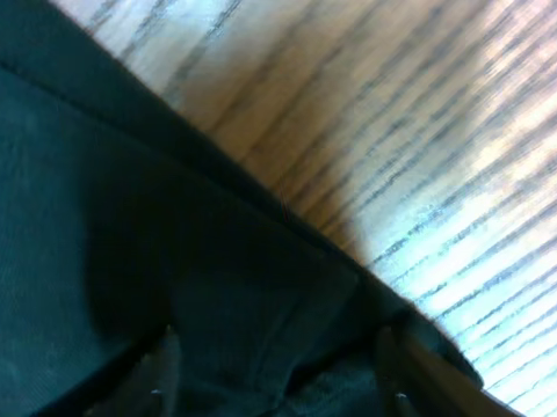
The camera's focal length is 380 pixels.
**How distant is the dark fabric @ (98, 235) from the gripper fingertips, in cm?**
Roughly 5.0 cm

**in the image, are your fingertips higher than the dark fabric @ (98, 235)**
No

